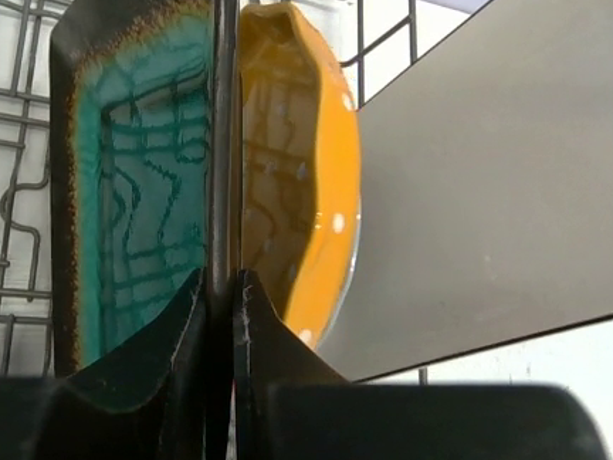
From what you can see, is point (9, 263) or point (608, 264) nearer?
point (608, 264)

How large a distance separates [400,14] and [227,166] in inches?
16.14

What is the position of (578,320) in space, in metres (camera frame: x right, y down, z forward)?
(0.099, 0.033, 0.214)

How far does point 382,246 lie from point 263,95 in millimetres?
116

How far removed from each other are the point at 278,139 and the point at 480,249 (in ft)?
0.352

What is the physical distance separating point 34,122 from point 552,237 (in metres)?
0.280

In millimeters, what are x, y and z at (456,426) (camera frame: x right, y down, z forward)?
(9, 12, 34)

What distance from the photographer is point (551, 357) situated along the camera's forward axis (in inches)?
19.45

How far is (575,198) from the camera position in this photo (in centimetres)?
22.5

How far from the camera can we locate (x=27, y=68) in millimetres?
321

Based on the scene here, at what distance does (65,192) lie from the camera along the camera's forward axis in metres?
0.269

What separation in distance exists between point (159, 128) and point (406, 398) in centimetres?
15.8

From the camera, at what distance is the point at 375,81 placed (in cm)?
45.4

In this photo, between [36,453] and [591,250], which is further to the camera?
[591,250]

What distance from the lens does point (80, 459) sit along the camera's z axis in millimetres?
35

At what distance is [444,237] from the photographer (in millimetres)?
273

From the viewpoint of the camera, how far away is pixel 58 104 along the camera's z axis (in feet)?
0.873

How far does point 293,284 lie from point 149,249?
51mm

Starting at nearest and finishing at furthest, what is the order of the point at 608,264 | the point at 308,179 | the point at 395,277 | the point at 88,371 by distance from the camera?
the point at 88,371 < the point at 308,179 < the point at 608,264 < the point at 395,277

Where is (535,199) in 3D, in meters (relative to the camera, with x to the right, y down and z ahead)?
(0.094, -0.013, 0.239)

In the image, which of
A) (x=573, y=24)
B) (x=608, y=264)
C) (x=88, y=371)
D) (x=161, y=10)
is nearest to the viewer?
(x=88, y=371)

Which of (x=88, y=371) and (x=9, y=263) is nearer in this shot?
(x=88, y=371)

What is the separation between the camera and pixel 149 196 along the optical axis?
0.614 ft
